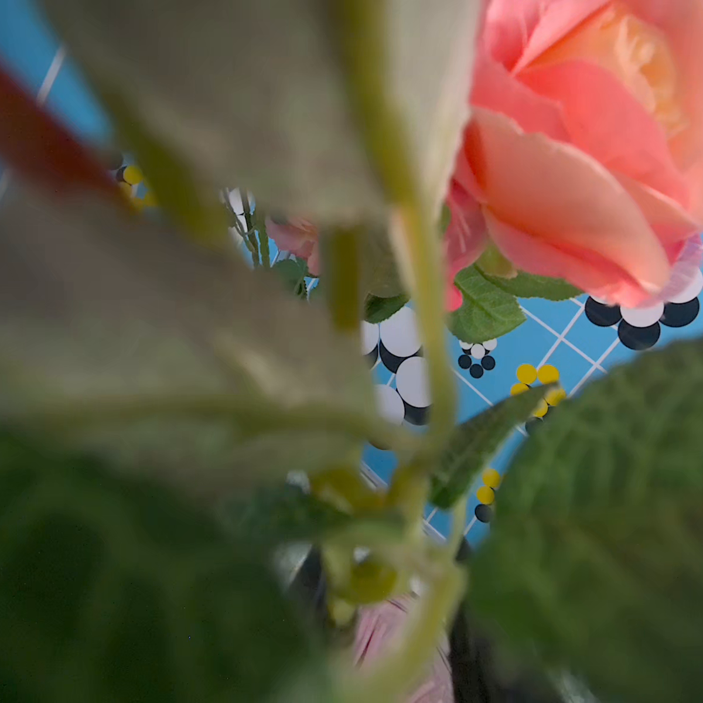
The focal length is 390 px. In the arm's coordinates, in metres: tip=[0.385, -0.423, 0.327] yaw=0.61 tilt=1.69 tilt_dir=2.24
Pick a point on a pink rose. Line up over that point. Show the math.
Pink rose: pixel (611, 153)
Going straight down, the gripper lands at: (382, 552)
Gap right in the image ≈ -0.006 m (as if seen from straight overhead; perspective puts the point's pixel right of the landing spot)
Gap up in the image ≈ 0.000 m
Image right, in the arm's axes = (cos(yaw), sin(yaw)) = (cos(0.61), sin(0.61)) = (0.820, 0.573)
Image up, in the arm's axes = (-sin(yaw), cos(yaw)) = (-0.573, 0.820)
Move = gap right × image right + gap up × image up = -0.006 × (0.820, 0.573) + 0.000 × (-0.573, 0.820) = (-0.005, -0.003) m
Goal = tip + move = (0.385, -0.423) + (-0.005, -0.003) = (0.380, -0.426) m
Length of the move = √((-0.005)² + (-0.003)²) = 0.006 m
Lined up before the move (within 0.02 m)? 0.006 < 0.02, so yes
